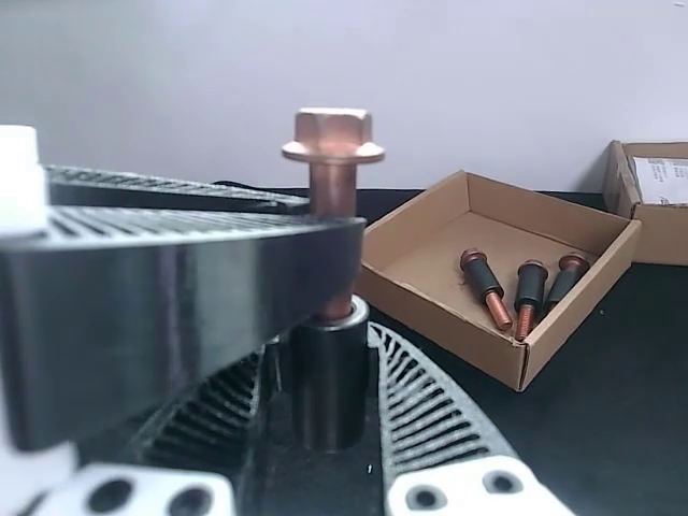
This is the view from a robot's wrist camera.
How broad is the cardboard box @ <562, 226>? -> Roughly 16.2 centimetres
